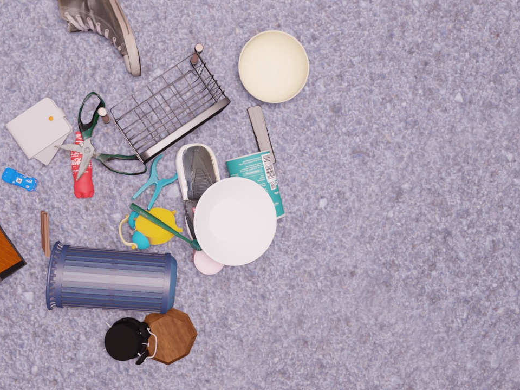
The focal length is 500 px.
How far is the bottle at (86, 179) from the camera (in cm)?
106.0
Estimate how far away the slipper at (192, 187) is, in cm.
103.9
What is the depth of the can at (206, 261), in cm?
107.6
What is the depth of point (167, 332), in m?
1.089
